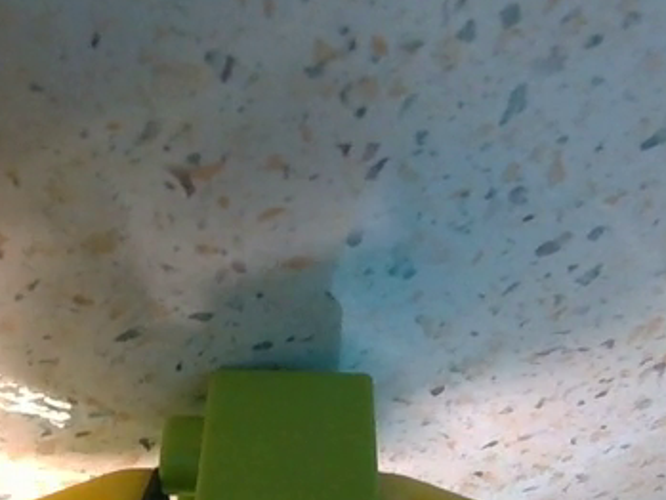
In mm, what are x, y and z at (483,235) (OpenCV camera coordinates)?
(17, -2, 86)

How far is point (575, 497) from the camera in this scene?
14.6 centimetres

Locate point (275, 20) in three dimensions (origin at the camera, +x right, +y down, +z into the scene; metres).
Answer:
(-0.005, -0.019, 0.060)

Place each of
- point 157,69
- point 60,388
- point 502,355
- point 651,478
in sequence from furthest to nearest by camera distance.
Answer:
point 651,478 > point 502,355 > point 60,388 > point 157,69

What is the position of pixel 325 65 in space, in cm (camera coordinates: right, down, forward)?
(-0.1, -1.6, 6.5)

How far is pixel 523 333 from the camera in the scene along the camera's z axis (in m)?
0.102

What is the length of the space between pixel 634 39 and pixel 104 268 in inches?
2.19

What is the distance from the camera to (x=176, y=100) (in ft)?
0.204

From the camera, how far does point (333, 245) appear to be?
0.080 meters

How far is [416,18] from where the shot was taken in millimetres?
64

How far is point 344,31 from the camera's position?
63mm

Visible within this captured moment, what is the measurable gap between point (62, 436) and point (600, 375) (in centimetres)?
7.8

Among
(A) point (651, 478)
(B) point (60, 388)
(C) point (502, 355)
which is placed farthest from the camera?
(A) point (651, 478)

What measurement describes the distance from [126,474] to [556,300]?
58 millimetres

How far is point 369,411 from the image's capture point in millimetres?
87

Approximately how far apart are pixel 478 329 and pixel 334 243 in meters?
0.028

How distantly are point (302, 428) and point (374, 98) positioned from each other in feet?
0.125

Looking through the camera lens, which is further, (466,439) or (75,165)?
(466,439)

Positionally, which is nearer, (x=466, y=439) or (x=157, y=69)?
(x=157, y=69)

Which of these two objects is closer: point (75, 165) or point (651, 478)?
point (75, 165)

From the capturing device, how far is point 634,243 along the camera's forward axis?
95mm

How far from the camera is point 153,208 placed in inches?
2.74
